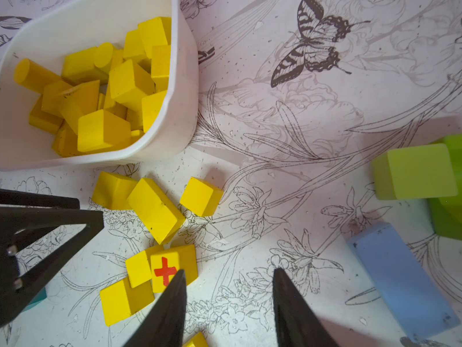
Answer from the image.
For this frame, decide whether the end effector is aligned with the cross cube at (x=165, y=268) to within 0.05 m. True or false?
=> false
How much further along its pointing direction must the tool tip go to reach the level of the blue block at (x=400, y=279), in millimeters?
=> 21
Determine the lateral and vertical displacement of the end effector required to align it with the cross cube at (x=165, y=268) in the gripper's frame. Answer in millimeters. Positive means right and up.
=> -54, -54
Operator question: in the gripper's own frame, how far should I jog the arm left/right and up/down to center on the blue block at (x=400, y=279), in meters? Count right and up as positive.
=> 0.109, -0.026
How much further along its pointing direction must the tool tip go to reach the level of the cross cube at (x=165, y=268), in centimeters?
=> 4.9
